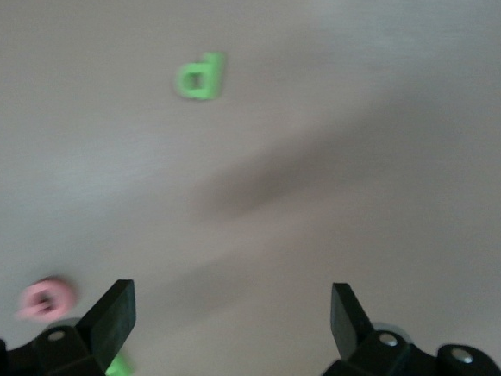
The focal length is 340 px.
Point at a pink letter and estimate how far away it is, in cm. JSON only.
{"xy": [45, 298], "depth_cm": 26.4}
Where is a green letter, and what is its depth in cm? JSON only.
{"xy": [200, 77], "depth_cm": 24.1}
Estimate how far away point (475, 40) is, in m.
0.241
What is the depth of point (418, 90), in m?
0.246
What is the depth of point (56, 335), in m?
0.104
